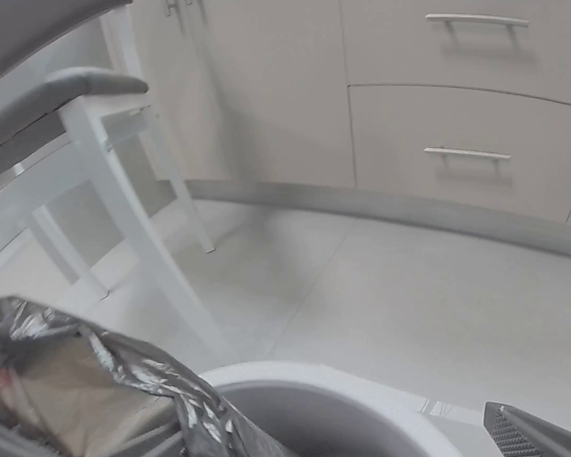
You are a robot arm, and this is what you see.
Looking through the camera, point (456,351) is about 341 mm away.
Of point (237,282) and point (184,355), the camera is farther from point (237,282).
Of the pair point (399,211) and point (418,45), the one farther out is point (399,211).
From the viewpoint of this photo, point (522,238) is 470 mm away.
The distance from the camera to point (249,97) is 627 mm.
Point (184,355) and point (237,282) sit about 195 mm from each other.
